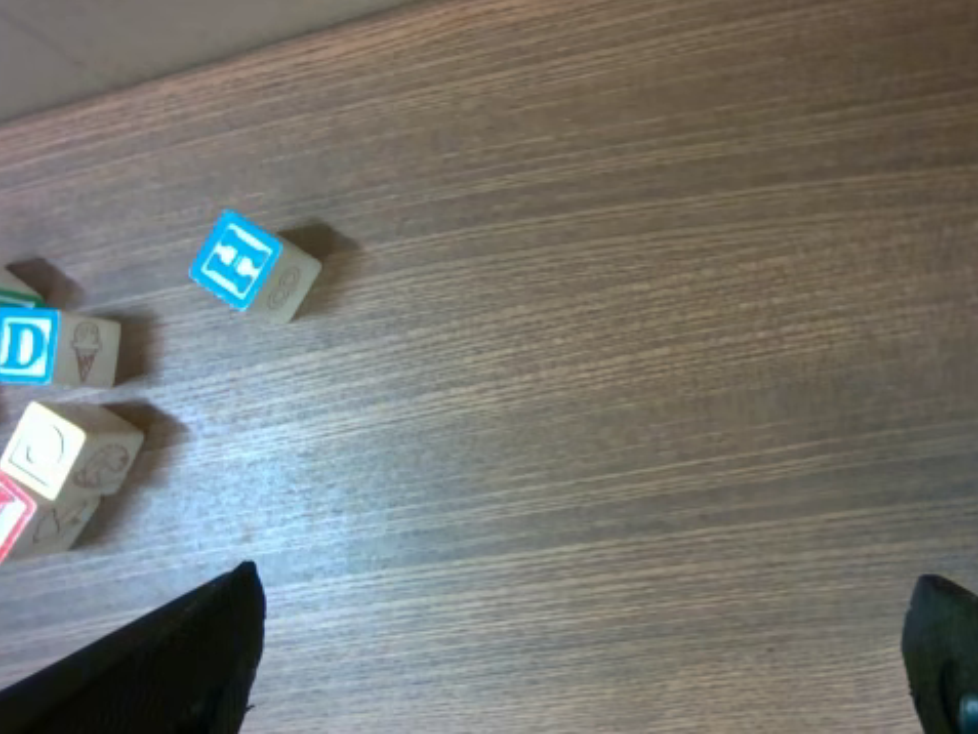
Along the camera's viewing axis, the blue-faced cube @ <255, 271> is twenty-five centimetres out.
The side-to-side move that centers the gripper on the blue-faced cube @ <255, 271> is thirteen centimetres to the left.
